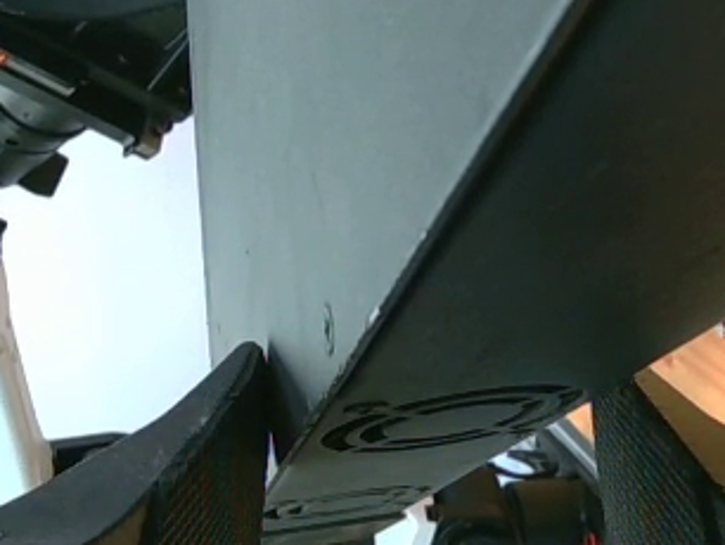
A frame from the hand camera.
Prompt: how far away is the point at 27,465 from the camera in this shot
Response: about 56.7 cm

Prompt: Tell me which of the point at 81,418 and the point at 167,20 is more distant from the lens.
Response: the point at 81,418

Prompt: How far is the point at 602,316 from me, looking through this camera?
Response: about 9.2 cm

